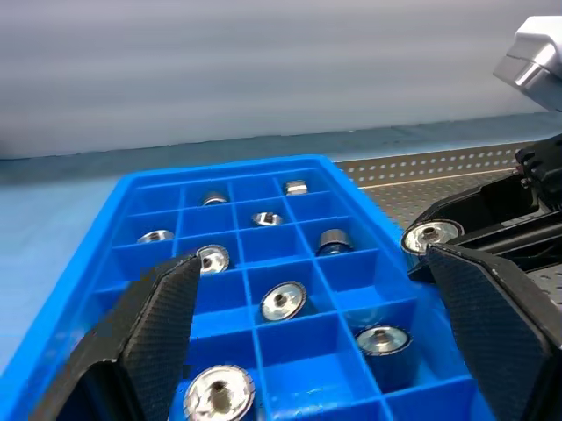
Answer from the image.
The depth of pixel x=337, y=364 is 8.1 inches.
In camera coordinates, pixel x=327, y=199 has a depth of 13.3 inches.
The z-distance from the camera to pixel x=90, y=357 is 2.4 inches.
